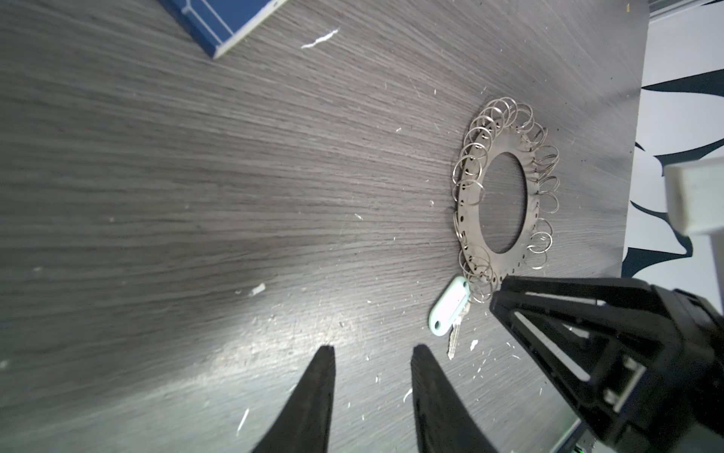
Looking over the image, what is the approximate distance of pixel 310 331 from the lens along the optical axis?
0.133 m

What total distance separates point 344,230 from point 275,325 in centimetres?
5.6

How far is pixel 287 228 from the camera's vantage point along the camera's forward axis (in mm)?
122

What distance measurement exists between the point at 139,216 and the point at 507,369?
1.057ft

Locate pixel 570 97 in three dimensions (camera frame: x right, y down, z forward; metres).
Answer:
(0.241, -0.134, 0.306)

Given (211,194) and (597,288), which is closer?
(211,194)

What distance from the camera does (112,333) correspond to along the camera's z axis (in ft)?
0.294

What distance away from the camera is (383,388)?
0.546ft

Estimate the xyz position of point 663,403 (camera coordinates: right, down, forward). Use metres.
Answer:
(0.134, 0.081, 0.116)

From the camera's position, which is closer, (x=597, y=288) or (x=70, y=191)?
(x=70, y=191)

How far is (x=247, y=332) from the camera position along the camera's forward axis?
0.115 m

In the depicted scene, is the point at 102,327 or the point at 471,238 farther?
the point at 471,238

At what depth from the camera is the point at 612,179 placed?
0.435 meters

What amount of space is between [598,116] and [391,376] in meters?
0.449

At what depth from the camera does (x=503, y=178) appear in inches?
9.14

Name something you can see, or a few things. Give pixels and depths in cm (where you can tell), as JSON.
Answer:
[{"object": "keyring", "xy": [470, 231]}, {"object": "grey table", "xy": [195, 196], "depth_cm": 10.0}]

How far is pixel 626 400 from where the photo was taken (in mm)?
125

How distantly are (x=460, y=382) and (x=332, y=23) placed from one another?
0.853ft
